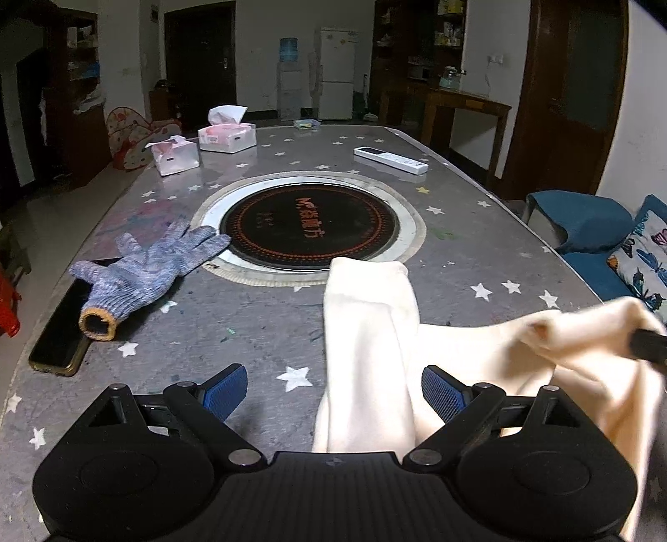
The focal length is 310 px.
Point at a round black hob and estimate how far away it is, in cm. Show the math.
Pixel: (292, 226)
Edges: (220, 231), (397, 222)
Size in pixels = sqrt((397 - 220)**2 + (231 - 222)**2) = 177 px
Actual size ~ 22.9 cm
Distance = focal length * actual size / size in pixels = 310 * 22.9 / 177 = 40.1 cm
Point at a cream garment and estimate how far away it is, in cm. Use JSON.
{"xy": [374, 407], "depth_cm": 16.4}
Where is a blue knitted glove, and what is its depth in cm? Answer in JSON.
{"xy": [124, 287], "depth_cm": 23.7}
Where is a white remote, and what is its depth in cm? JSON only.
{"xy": [406, 164], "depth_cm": 53.8}
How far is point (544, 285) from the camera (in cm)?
30.9
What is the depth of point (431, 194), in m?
0.473
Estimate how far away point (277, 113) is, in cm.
399.4
